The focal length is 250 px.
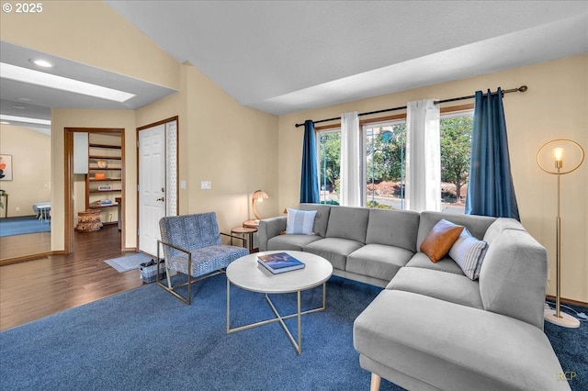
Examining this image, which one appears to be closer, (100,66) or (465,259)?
(465,259)

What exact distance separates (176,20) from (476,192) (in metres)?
3.85

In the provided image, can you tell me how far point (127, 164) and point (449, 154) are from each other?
503 centimetres

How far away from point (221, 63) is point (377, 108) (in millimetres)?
2211

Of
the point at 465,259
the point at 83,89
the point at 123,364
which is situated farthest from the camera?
the point at 83,89

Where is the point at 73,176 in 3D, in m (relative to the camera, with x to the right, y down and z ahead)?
(-3.83, -0.33, 4.35)

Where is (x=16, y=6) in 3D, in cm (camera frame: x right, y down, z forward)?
(-259, -176, 234)

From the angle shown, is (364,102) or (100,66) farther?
(364,102)

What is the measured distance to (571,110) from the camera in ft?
8.09

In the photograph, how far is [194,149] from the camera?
3441mm

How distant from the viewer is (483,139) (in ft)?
9.07

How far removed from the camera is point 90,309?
2.40 metres

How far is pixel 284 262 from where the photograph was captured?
7.12 ft

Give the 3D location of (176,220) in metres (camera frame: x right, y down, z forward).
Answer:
(-1.40, 0.30, 3.00)

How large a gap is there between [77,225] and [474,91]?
8165mm

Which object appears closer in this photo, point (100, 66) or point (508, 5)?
point (508, 5)

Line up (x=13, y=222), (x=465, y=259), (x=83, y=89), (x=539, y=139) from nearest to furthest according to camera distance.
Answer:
(x=465, y=259) < (x=539, y=139) < (x=83, y=89) < (x=13, y=222)

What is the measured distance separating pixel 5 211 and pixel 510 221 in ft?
36.7

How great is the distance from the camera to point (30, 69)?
2.92 m

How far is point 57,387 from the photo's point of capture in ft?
4.96

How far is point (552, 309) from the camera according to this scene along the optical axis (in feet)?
7.82

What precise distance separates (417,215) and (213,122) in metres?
3.03

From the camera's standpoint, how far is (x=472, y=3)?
1903 millimetres
